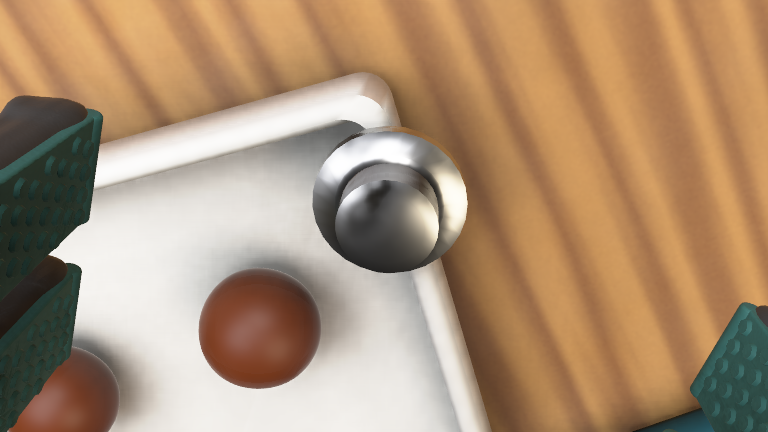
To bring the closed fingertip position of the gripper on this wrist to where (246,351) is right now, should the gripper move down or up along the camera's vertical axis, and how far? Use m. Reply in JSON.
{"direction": "down", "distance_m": 0.025}

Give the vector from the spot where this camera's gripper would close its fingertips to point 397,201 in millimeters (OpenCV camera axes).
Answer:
(2, -24, 73)

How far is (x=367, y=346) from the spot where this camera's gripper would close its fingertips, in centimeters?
15.7

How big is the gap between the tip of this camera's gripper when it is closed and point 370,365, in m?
0.163

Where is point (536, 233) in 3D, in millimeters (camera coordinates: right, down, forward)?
(57, 6, 272)

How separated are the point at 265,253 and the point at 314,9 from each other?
0.090 m

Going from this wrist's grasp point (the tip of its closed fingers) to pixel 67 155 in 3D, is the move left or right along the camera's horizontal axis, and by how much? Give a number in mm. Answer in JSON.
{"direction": "left", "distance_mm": 49}

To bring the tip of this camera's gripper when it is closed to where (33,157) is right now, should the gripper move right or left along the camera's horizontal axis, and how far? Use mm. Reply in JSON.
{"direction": "left", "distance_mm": 49}

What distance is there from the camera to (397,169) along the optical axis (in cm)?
21.4

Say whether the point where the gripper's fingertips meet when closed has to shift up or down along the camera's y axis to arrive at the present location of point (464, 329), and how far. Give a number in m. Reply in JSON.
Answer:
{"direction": "down", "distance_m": 0.025}

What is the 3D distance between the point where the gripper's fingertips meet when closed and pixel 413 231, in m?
0.079

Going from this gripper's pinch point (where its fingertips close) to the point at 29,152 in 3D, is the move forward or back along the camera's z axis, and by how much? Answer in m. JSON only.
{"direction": "back", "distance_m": 0.034}

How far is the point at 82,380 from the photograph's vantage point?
0.271 meters

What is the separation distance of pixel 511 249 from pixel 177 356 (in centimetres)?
14.0

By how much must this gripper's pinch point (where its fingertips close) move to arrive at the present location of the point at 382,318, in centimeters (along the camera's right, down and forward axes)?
(-0.2, 1.9, 14.8)

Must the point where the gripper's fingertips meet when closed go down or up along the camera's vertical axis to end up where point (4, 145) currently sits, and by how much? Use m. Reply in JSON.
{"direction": "up", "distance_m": 0.030}

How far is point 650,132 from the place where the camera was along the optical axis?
0.832 ft

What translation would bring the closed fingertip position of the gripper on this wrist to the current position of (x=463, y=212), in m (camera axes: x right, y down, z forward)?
(0.023, -0.021, 0.092)

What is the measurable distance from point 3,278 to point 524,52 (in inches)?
7.30

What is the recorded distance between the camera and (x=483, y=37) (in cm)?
24.3
